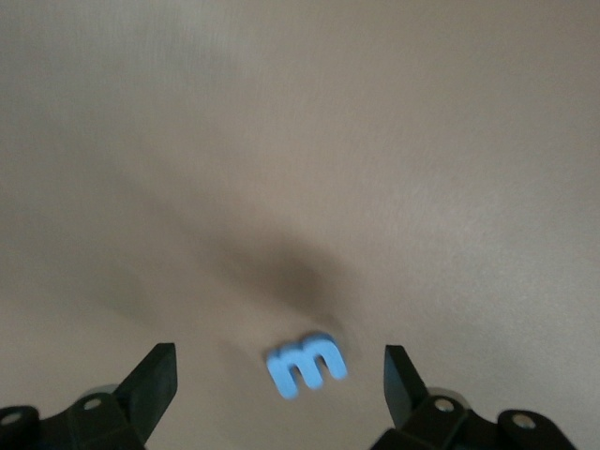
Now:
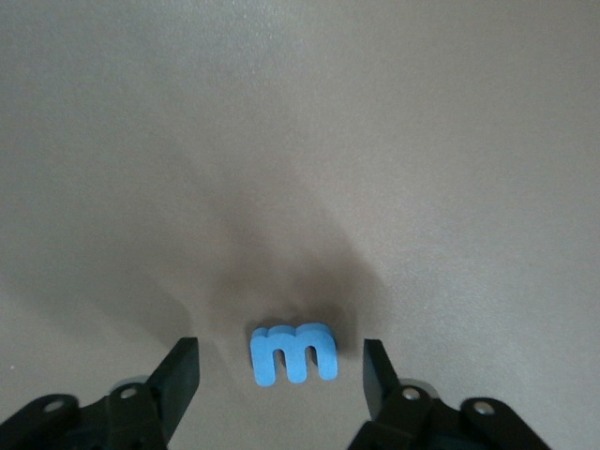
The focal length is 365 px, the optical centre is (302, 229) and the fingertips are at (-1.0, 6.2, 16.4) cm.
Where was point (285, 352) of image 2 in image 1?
[298, 365]
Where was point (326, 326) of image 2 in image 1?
[326, 334]
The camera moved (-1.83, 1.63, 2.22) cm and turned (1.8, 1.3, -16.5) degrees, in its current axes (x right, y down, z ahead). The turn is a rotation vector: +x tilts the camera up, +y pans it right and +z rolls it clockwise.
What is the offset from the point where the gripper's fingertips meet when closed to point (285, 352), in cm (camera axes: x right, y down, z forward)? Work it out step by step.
Match in image 1: (298, 365)
Lens distortion: small
With the camera's turn undone = (298, 365) rotated by (-1.8, -1.3, 16.5) degrees = (249, 370)
Parallax in x = 249 - 285 = -36 px
Pixels from centre = 249 - 302 = -53 px
Depth = (focal length * move right - pixels from centre * move ahead) / parallax = (365 * (-1.83) - (-53) * 2.22) / (-36) = (-667.95 - (-117.66)) / (-36) = -550.29 / (-36) = 15.3 cm
Right of the camera = (x - centre x) * depth / focal length = (285 - 302) * 15.3 / 365 = -0.7 cm
Down from the camera = (y - centre y) * depth / focal length = (352 - 229) * 15.3 / 365 = 5.2 cm
Offset = (right, down, depth) - fingertips = (-0.7, 5.2, 15.3) - (-1.0, 6.2, 16.4) = (0.3, -1.0, -1.1) cm
Is that point where the fingertips would close? maybe
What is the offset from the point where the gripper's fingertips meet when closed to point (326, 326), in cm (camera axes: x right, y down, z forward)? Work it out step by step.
Match in image 1: (326, 334)
Lens distortion: small
With the camera's turn undone = (326, 334) rotated by (-1.8, -1.3, 16.5) degrees = (285, 348)
Parallax in x = 285 - 326 = -41 px
Pixels from centre = 285 - 302 = -17 px
Depth = (focal length * move right - pixels from centre * move ahead) / parallax = (365 * (-1.83) - (-17) * 2.22) / (-41) = (-667.95 - (-37.74)) / (-41) = -630.21 / (-41) = 15.4 cm
Right of the camera = (x - centre x) * depth / focal length = (326 - 302) * 15.4 / 365 = 1.0 cm
Down from the camera = (y - centre y) * depth / focal length = (326 - 229) * 15.4 / 365 = 4.1 cm
Offset = (right, down, depth) - fingertips = (1.0, 4.1, 15.4) - (-1.0, 6.2, 16.4) = (2.0, -2.1, -1.0) cm
Is that point where the fingertips would close? no
